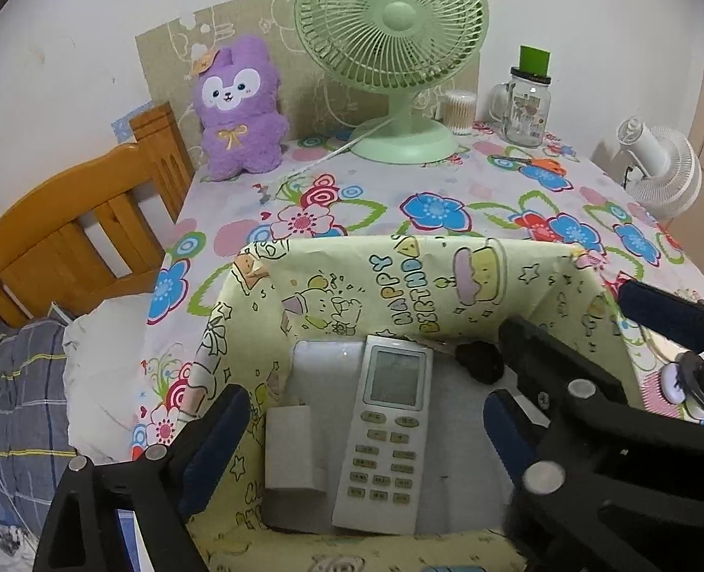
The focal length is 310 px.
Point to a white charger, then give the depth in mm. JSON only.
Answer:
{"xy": [293, 450], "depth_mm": 140}

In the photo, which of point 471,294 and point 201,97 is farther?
point 201,97

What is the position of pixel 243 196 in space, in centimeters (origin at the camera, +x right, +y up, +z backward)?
(-14.7, 12.3, -39.4)

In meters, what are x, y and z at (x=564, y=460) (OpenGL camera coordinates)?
(0.043, -0.035, -0.046)

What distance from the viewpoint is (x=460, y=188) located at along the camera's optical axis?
1.181 feet

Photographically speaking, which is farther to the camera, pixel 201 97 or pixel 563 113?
pixel 563 113

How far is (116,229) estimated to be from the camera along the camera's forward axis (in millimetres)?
493

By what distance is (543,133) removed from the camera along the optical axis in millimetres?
426

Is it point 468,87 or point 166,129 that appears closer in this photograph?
point 166,129

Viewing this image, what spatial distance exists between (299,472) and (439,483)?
83 mm

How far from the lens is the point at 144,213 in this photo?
0.520 meters

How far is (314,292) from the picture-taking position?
0.180 m

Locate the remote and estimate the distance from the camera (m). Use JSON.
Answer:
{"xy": [387, 435], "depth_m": 0.156}

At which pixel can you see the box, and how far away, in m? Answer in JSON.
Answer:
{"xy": [412, 272], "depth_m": 0.164}

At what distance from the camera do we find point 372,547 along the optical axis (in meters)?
0.089

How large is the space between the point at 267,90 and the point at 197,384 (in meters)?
0.416

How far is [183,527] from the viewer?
0.147 feet

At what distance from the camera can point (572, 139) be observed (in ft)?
1.969

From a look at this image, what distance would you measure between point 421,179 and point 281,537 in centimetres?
39.1

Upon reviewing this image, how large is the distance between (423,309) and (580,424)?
0.437 ft
